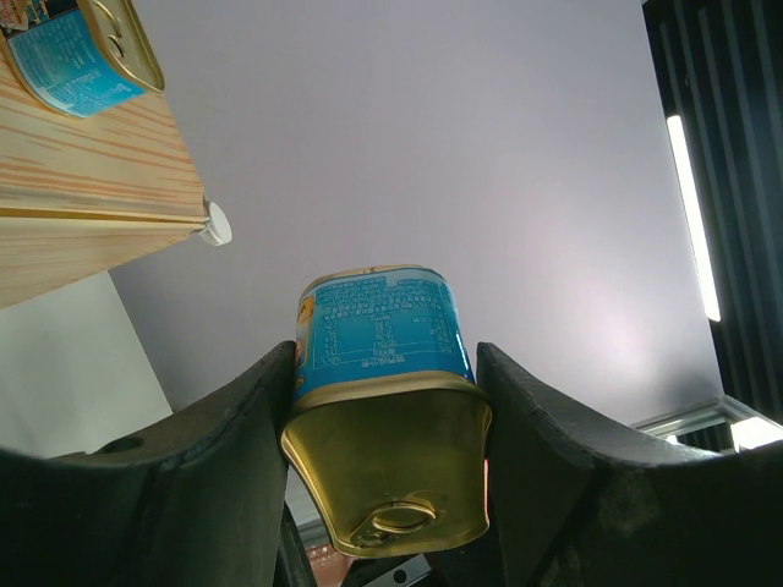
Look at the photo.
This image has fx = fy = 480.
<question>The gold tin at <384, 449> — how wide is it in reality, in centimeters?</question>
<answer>Probably around 4.9 centimeters.</answer>
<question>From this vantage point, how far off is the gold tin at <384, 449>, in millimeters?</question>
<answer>Around 128 millimeters.</answer>
